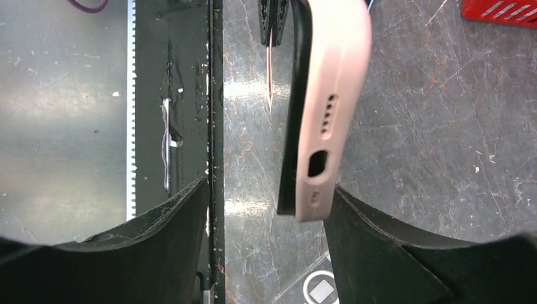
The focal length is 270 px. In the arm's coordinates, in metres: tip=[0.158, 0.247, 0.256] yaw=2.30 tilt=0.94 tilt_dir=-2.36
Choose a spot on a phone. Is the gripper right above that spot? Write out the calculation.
Phone: at (328, 28)
Going straight down, the gripper lands at: (278, 174)
Error right in the picture ≈ 0.022 m
Error up in the picture ≈ 0.037 m
Picture right, in the arm's axes = (cos(yaw), sin(yaw)) = (cos(2.30), sin(2.30)) = (-0.666, 0.746)
Picture up, in the arm's axes = (-sin(yaw), cos(yaw)) = (-0.746, -0.666)
Move = error right * picture right + error up * picture up = 0.022 * (-0.666, 0.746) + 0.037 * (-0.746, -0.666) = (-0.042, -0.008) m
Target = tip + move = (0.158, 0.247) + (-0.042, -0.008) = (0.116, 0.239) m
Distance to move = sqrt((-0.042)^2 + (-0.008)^2) = 0.043 m
Lined up (within 0.02 m)? 0.043 >= 0.02, so no
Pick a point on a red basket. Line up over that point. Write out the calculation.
Red basket: at (511, 16)
Going straight down, the gripper lands at: (278, 174)
Error right in the picture ≈ 0.296 m
Error up in the picture ≈ 0.198 m
Picture right, in the arm's axes = (cos(yaw), sin(yaw)) = (cos(2.30), sin(2.30)) = (-0.666, 0.746)
Picture up, in the arm's axes = (-sin(yaw), cos(yaw)) = (-0.746, -0.666)
Move = error right * picture right + error up * picture up = 0.296 * (-0.666, 0.746) + 0.198 * (-0.746, -0.666) = (-0.345, 0.089) m
Target = tip + move = (0.158, 0.247) + (-0.345, 0.089) = (-0.187, 0.336) m
Distance to move = sqrt((-0.345)^2 + 0.089^2) = 0.356 m
Lined up already (within 0.02 m)? 0.356 >= 0.02, so no
